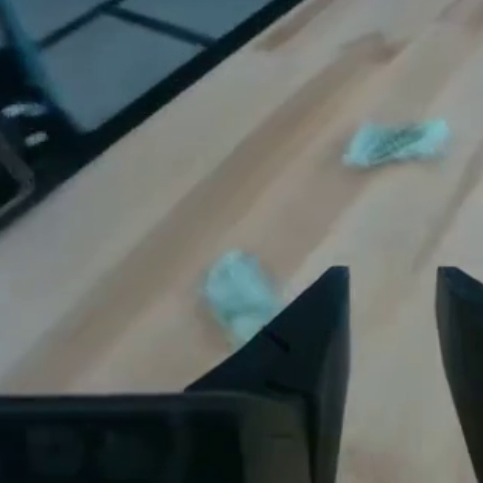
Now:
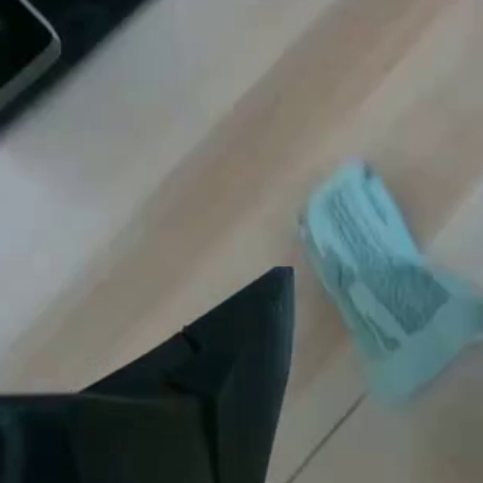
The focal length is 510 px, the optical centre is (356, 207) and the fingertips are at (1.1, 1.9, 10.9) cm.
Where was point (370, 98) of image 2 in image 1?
[244, 215]
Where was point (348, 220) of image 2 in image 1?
[232, 283]
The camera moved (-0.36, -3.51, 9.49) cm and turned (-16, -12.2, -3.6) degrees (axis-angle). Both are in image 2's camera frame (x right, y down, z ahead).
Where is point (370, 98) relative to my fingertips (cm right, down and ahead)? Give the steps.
In image 1: (244, 215)
Lens distortion: small
Corrected for the turn = (244, 215) rotated by (16, 12.2, 3.6) degrees = (357, 67)
Disparity in y = 67 - 98 = -31 px
Pixels from centre = 67 - 207 = -140 px
Depth = (focal length * move down - pixels from centre * move ahead) / disparity = (510 * (-3.51) - (-140) * 9.49) / (-31) = (-1790.1 - (-1328.6)) / (-31) = -461.5 / (-31) = 14.9 cm
Right of the camera = (x - centre x) * depth / focal length = (370 - 356) * 14.9 / 510 = 0.4 cm
Down from the camera = (y - centre y) * depth / focal length = (98 - 207) * 14.9 / 510 = -3.2 cm
Offset = (right, down, depth) - fingertips = (0.4, -3.2, 14.9) - (1.1, 1.9, 10.9) = (-0.7, -5.1, 4.0) cm
Between the fingers? no
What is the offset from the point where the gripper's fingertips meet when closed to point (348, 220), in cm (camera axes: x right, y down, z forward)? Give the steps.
In image 1: (232, 283)
Lens distortion: small
Corrected for the turn = (232, 283) rotated by (16, 12.2, 3.6) degrees = (344, 135)
Disparity in y = 135 - 220 = -85 px
Pixels from centre = 135 - 207 = -72 px
Depth = (focal length * move down - pixels from centre * move ahead) / disparity = (510 * (-3.51) - (-72) * 9.49) / (-85) = (-1790.1 - (-683.28)) / (-85) = -1106.82 / (-85) = 13.0 cm
Right of the camera = (x - centre x) * depth / focal length = (348 - 356) * 13.0 / 510 = -0.2 cm
Down from the camera = (y - centre y) * depth / focal length = (220 - 207) * 13.0 / 510 = 0.3 cm
Offset = (right, down, depth) - fingertips = (-0.2, 0.3, 13.0) - (1.1, 1.9, 10.9) = (-1.3, -1.6, 2.1) cm
Between the fingers? no
